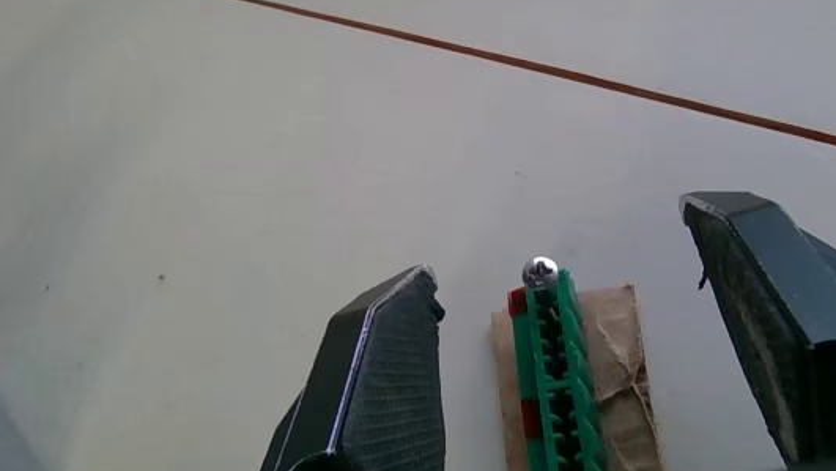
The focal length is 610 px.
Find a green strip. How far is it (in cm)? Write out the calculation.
Pixel: (561, 396)
Edges: (520, 391), (592, 383)
Size in the image = √((592 - 520)² + (391 - 383)²) = 72 px
Real size ≈ 1.2 cm
Depth = focal length × real size / size in the image = 610 × 1.2 / 72 = 10.2 cm
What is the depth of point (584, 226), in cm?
12.5
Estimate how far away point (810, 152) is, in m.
0.128
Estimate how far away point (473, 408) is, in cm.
10.6
